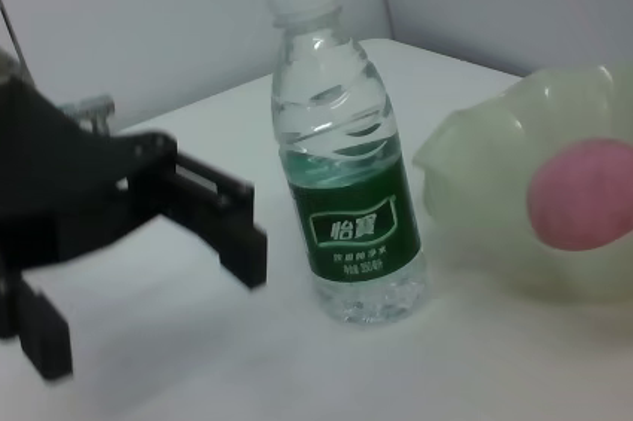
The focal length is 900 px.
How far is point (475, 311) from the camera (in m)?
0.45
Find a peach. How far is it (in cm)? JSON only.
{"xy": [596, 195], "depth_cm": 42.5}
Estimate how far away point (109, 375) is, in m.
0.48
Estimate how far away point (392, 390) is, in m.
0.41
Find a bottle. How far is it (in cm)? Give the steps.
Position in the image: (343, 174)
Edge pixels: (282, 162), (398, 133)
Size in pixels = √((398 - 282)² + (162 - 133)²) = 120 px
Actual size ≈ 5.7 cm
Depth = focal length × actual size / size in pixels = 900 × 5.7 / 120 = 42.8 cm
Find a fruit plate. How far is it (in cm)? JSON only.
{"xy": [493, 162], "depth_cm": 54.0}
